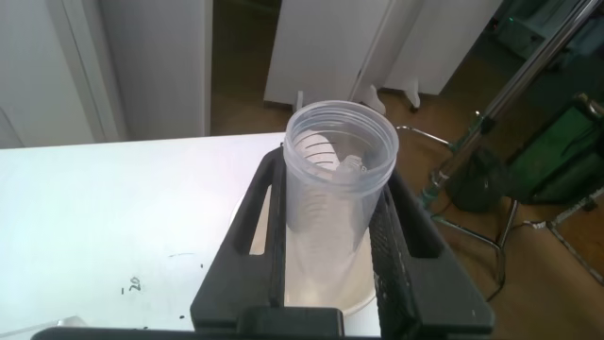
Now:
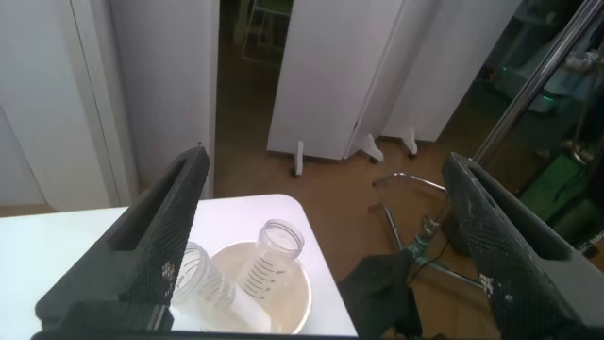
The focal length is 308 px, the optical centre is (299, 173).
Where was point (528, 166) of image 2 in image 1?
[528, 123]
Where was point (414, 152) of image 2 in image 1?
[417, 105]
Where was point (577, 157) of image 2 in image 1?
[592, 109]
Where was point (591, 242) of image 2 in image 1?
[591, 197]
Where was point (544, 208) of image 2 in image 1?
[548, 162]
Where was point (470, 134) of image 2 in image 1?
[473, 88]
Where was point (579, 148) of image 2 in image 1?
[594, 101]
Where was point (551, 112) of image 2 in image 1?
[556, 66]
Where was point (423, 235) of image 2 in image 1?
[430, 189]
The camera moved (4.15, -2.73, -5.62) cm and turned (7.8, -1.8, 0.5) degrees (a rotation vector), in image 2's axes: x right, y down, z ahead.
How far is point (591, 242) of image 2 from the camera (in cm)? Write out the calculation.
Same point in image 1: (591, 197)
Lens distortion: small
Corrected for the turn = (591, 197) rotated by (-7.8, 1.8, -0.5) degrees = (617, 239)
Shift in x = 617 - 591 = 26 px
Pixels from centre = 617 - 299 = 318 px
Depth = (focal length · move right - pixels from centre · move ahead) / shift = (308 · 4.15 - 318 · (-5.62)) / 26 = (1278.2 - (-1787.16)) / 26 = 3065.36 / 26 = 117.9 cm
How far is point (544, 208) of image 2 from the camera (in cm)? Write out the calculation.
Same point in image 1: (548, 162)
Lens distortion: small
Corrected for the turn = (548, 162) rotated by (-7.8, 1.8, -0.5) degrees = (566, 202)
Shift in x = 566 - 544 = 22 px
Pixels from centre = 566 - 299 = 267 px
Depth = (focal length · move right - pixels from centre · move ahead) / shift = (308 · 4.15 - 267 · (-5.62)) / 22 = (1278.2 - (-1500.54)) / 22 = 2778.74 / 22 = 126.3 cm
